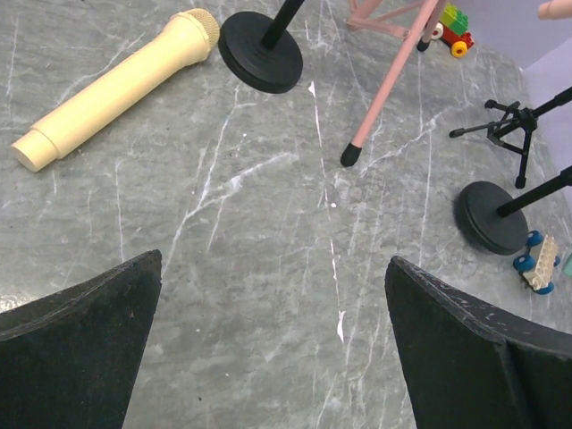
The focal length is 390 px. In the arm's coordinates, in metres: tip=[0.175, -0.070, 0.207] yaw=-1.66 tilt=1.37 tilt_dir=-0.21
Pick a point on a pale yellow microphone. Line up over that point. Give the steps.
Pale yellow microphone: at (180, 48)
Spot straight below the gripper: (152, 331)
Offset right in the image ≈ -0.026 m, ignoring height (the point only appears right of the landing spot because of the viewpoint)
Offset up in the image ≈ 0.257 m
Image right, in the arm's axes = (cos(yaw), sin(yaw)) = (cos(-1.66), sin(-1.66)) = (-0.089, -0.996)
Image up, in the arm's axes = (-sin(yaw), cos(yaw)) = (0.996, -0.089)
Move = offset right × image right + offset up × image up = -0.026 × (-0.089, -0.996) + 0.257 × (0.996, -0.089) = (0.258, 0.003) m
Goal = tip + move = (0.175, -0.070) + (0.258, 0.003) = (0.433, -0.067) m
Length of the move = √(0.258² + 0.003²) = 0.258 m
Lined up already (within 0.02 m)? 0.258 ≥ 0.02, so no
